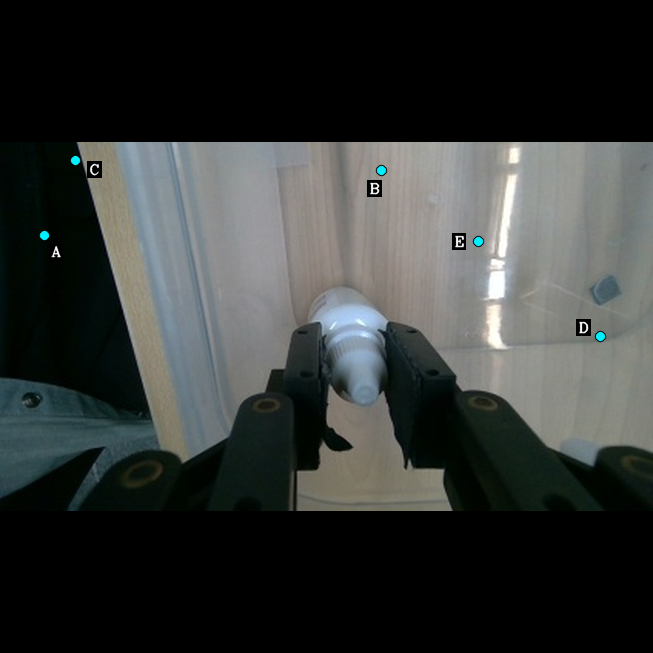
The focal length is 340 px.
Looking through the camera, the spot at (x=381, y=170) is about 14.5 centimetres away.
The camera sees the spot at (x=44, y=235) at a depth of 18.6 centimetres.
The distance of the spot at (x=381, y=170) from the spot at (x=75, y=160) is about 17.2 centimetres.
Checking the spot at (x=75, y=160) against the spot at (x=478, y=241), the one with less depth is the spot at (x=478, y=241).
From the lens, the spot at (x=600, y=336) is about 16.2 centimetres away.
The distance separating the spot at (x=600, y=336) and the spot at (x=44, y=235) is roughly 29.8 centimetres.
